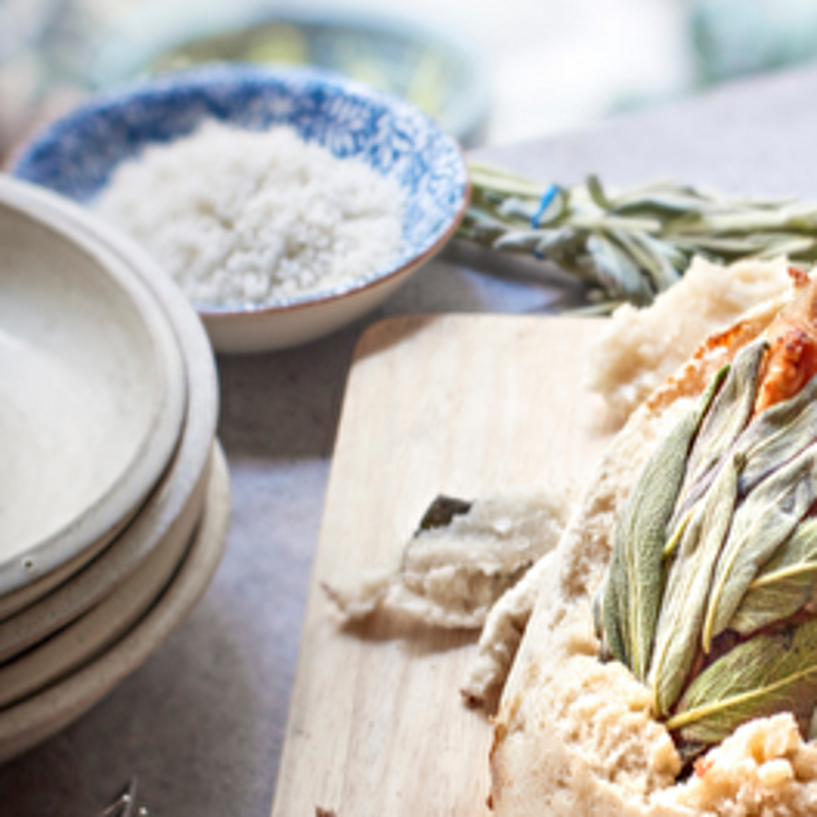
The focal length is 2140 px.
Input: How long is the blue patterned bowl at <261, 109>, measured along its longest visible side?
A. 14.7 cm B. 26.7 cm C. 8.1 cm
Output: A
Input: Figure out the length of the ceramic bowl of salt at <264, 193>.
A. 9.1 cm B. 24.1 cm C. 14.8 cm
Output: C
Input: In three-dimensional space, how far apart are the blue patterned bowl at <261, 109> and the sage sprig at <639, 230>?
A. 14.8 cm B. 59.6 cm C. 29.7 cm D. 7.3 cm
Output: A
